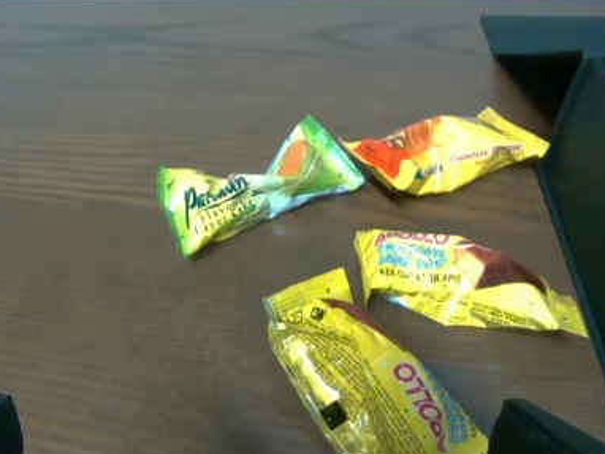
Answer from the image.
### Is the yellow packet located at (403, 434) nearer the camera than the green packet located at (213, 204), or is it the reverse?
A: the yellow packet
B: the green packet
A: the yellow packet

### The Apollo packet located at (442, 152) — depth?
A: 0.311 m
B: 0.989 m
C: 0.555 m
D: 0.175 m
A: 0.311 m

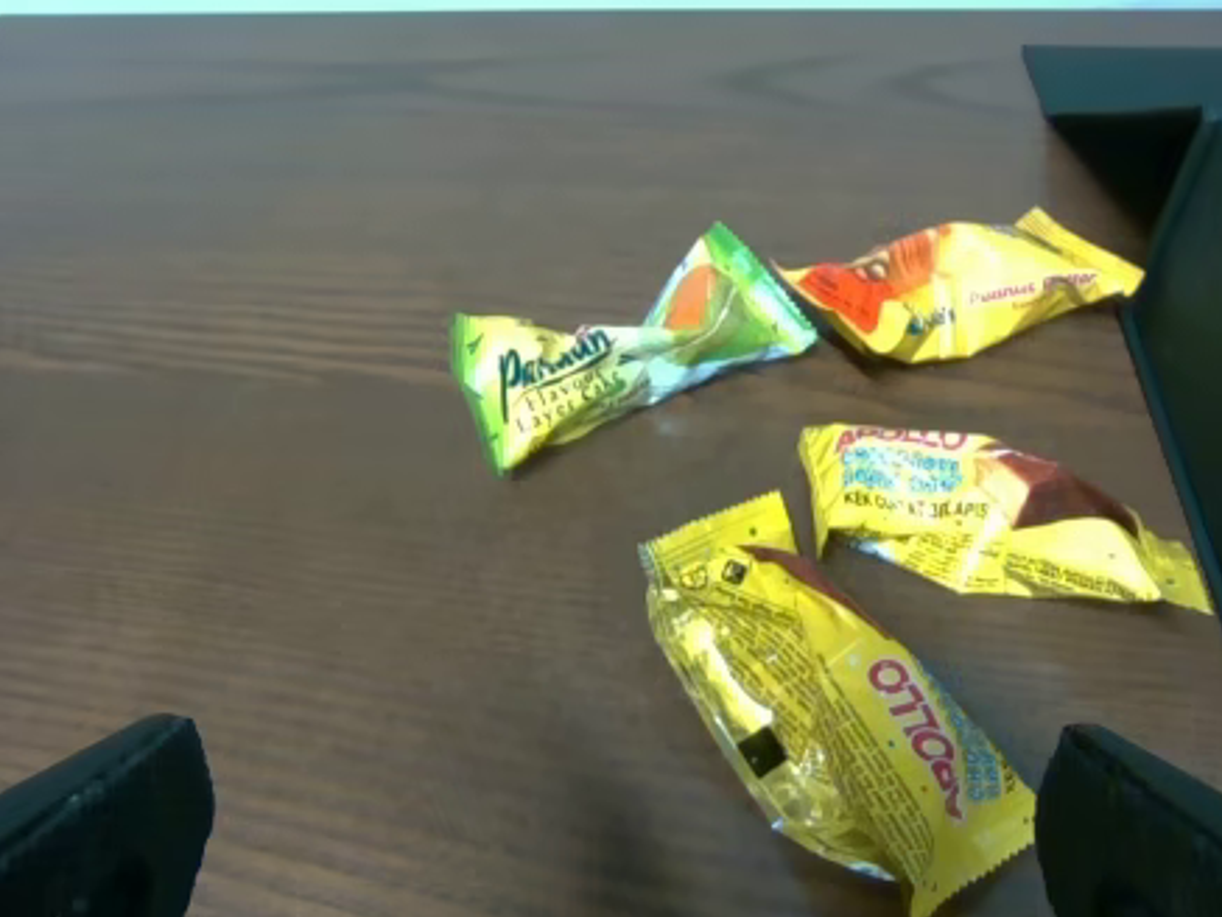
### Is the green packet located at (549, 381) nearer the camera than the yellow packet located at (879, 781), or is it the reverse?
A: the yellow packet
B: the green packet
A: the yellow packet

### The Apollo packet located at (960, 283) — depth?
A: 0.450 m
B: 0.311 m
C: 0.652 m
B: 0.311 m

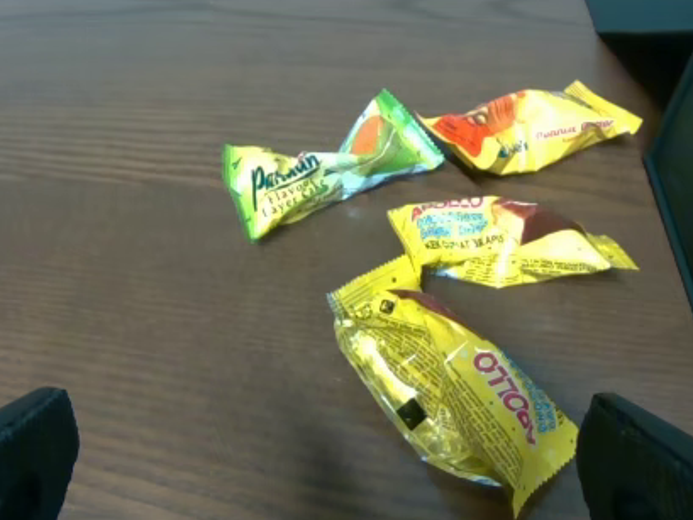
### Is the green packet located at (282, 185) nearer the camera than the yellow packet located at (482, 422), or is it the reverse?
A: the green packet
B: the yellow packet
B: the yellow packet

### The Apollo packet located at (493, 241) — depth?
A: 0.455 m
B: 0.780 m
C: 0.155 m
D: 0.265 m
D: 0.265 m

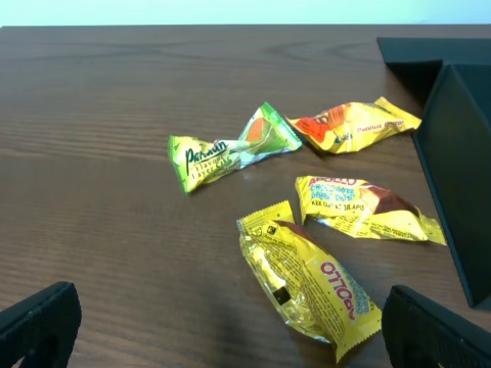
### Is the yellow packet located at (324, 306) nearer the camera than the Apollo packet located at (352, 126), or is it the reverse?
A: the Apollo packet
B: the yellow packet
B: the yellow packet

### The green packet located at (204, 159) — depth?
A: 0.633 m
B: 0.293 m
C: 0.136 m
B: 0.293 m

